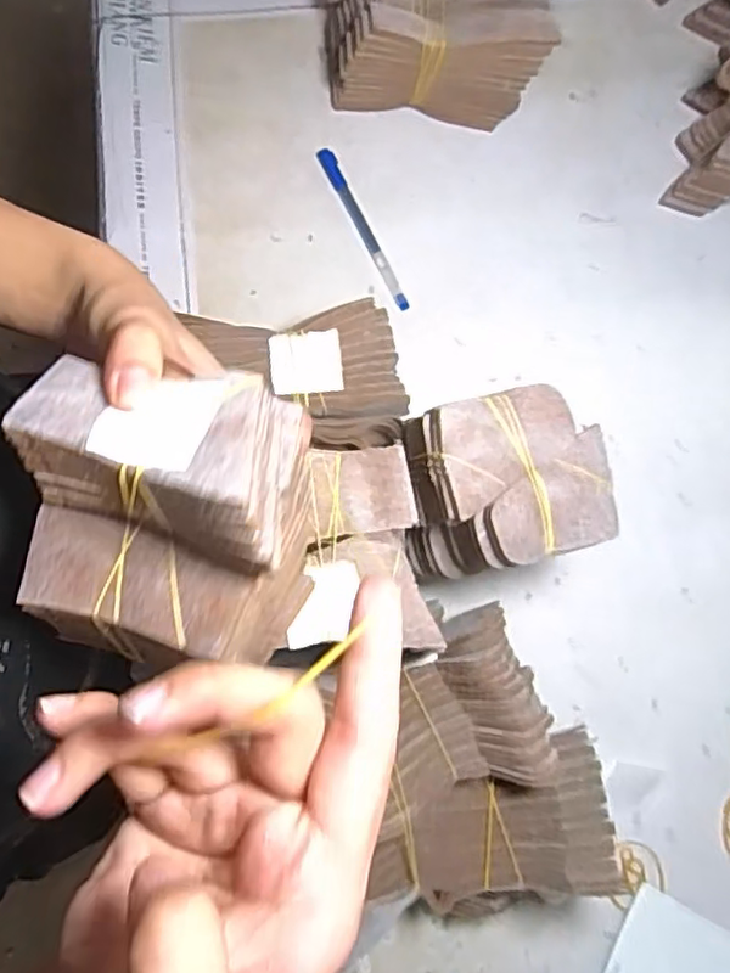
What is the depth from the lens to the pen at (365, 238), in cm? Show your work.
Edge pixels: (321, 148), (404, 312)
True size across the line of sight ≈ 14.2 cm
Size in the image = √((404 − 321)² + (312 − 148)²) = 184 px
Focal length ≈ 750 px
Distance from the camera = focal length × true size ÷ size in the image = 750 × 14.2 ÷ 184 = 57.9 cm
